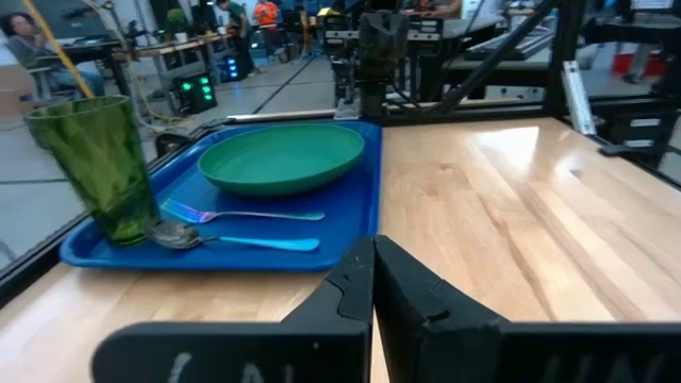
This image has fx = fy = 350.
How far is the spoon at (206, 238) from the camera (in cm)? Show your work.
True size ≈ 19.2 cm
Endpoints: (143, 230), (306, 252)
Size in pixels = √((306 − 143)² + (252 − 230)²) = 164 px
Depth = focal length × true size / size in pixels = 350 × 19.2 / 164 = 41.0 cm
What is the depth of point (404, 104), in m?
0.753
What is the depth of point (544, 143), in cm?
58.1
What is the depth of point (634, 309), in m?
0.262
